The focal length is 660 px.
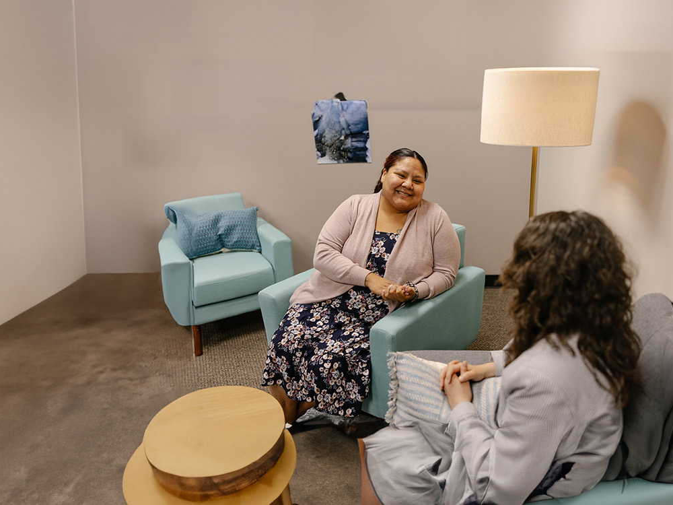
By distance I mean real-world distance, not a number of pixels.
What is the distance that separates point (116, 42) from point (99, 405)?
2915 millimetres

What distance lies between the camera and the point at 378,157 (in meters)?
5.01

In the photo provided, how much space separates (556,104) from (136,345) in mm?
2838

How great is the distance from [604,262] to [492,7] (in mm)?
3659

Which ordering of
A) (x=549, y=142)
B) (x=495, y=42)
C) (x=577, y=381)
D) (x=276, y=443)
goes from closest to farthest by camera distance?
(x=577, y=381) → (x=276, y=443) → (x=549, y=142) → (x=495, y=42)

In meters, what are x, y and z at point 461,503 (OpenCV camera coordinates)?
(0.30, 0.59, 1.53)

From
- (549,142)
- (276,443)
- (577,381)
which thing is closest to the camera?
(577,381)

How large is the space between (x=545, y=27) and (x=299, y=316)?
2888 mm

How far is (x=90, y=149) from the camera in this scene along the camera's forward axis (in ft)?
17.5

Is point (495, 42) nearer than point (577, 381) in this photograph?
No

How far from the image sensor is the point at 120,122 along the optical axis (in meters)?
5.24

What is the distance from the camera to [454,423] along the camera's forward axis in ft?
5.61

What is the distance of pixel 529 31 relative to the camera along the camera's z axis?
14.9ft

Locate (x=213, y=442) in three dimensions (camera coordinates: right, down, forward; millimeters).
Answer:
(-375, 588, 2103)

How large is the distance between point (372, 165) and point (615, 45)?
2372 mm

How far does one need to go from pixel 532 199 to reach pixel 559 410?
7.39 ft

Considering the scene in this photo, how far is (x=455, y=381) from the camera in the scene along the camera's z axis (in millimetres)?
1867

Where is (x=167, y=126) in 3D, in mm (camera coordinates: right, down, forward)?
(-1260, -955, 5210)

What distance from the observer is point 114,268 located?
5554 millimetres

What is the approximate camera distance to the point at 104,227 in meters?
5.47

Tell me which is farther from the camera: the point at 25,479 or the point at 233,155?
the point at 233,155

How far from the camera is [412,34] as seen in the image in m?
4.73

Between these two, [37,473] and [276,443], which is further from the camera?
[37,473]
